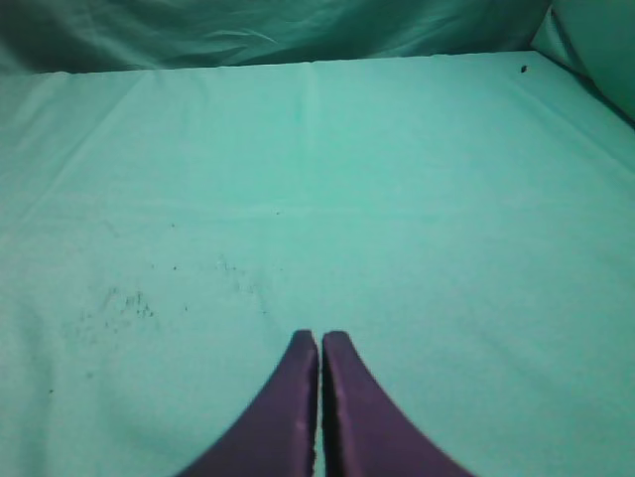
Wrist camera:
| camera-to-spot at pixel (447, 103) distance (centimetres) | 53.0 |
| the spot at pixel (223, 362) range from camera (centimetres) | 28.2 |
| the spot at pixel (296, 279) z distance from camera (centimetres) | 33.2 |
